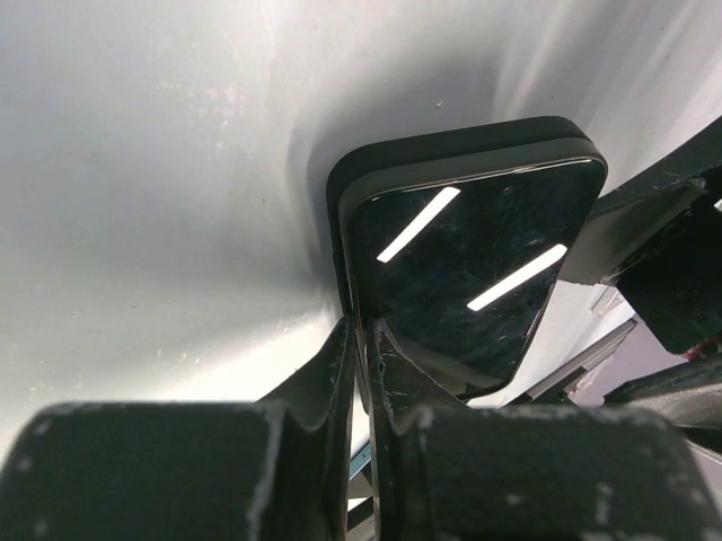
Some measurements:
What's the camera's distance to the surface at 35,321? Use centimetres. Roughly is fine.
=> 9 cm
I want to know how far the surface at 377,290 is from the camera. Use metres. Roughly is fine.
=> 0.14 m
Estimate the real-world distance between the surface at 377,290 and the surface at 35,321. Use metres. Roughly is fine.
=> 0.09 m
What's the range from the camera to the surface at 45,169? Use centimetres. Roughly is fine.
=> 8 cm
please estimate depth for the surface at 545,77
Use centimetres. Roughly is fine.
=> 16 cm
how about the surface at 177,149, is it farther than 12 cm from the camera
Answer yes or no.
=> no
